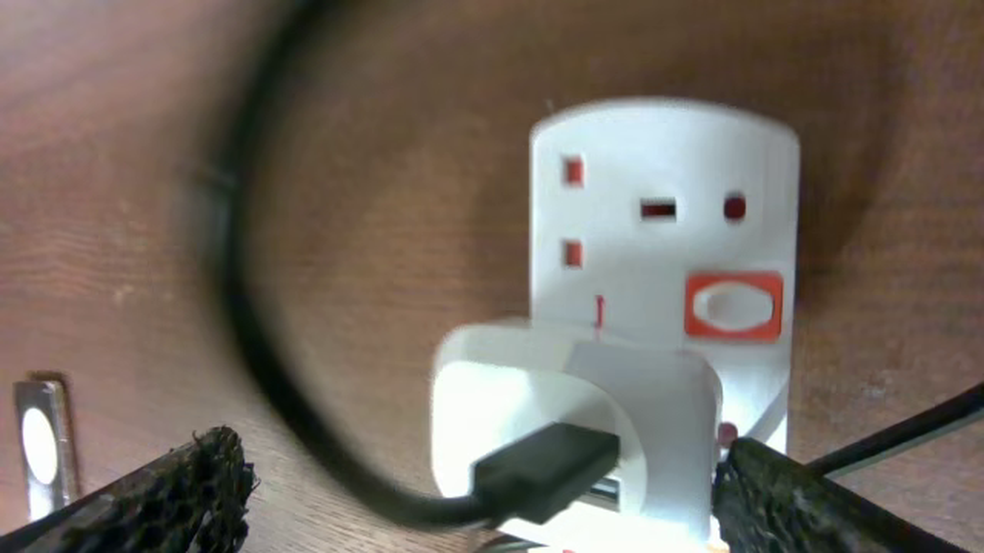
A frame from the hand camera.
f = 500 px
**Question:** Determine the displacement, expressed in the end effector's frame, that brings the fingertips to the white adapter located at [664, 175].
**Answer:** right 44 mm, then up 42 mm, then forward 50 mm

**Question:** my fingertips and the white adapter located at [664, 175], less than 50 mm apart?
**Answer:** no

